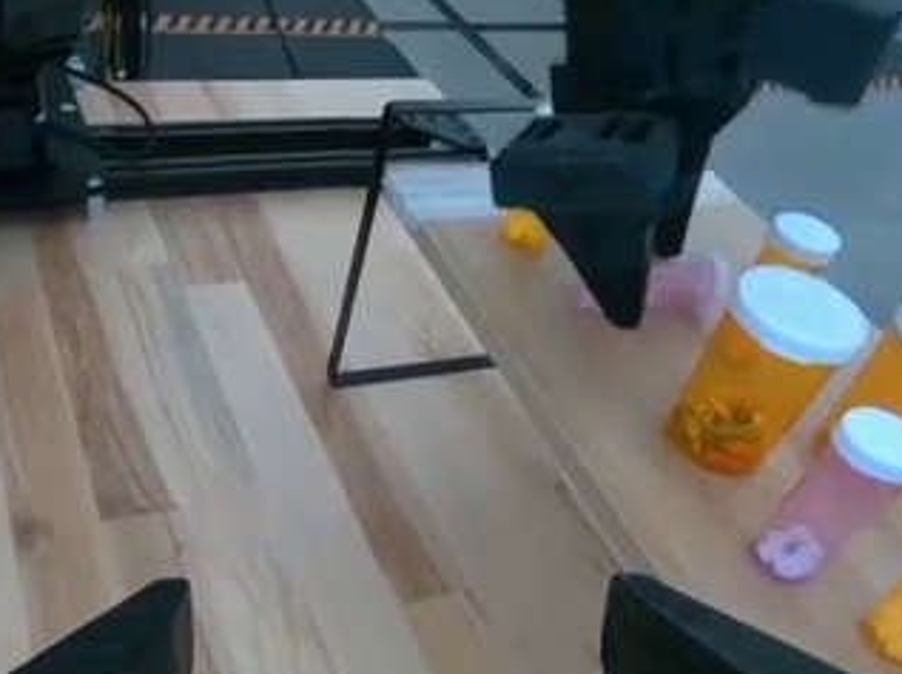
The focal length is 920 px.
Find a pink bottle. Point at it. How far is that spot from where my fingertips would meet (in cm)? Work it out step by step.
Where the fingertips would meet: pixel (408, 617), depth ≈ 10.9 cm
Pink bottle: pixel (877, 456), depth ≈ 27.2 cm
Ahead = object depth − fingertip depth = 27.2 − 10.9 = 16.3 cm
Right of the fingertips ≈ 15.6 cm
Down from the fingertips ≈ -2.0 cm
Total distance = √(ahead² + right² + down²) = √(16.3² + 15.6² + (-2.0)²) = 22.7 cm
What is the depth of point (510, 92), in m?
2.963
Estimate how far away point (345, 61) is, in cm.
289.2
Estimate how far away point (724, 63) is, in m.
0.327
